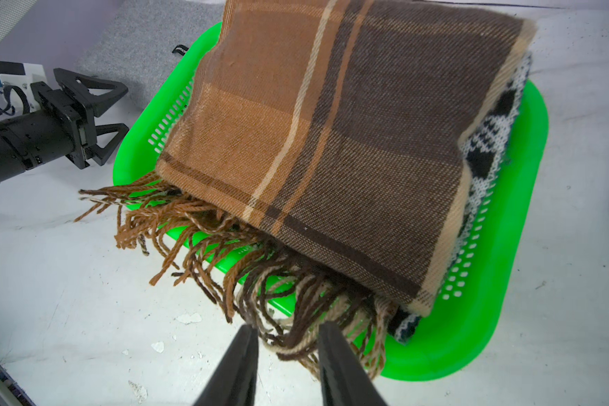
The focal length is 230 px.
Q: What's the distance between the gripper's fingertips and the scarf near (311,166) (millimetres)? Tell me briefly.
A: Around 140 mm to the scarf near (311,166).
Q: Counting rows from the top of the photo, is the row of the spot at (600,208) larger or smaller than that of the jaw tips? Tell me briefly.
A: The row number is smaller for the spot at (600,208).
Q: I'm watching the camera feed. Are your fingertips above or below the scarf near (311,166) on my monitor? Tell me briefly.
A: The fingertips appear below the scarf near (311,166) in the image.
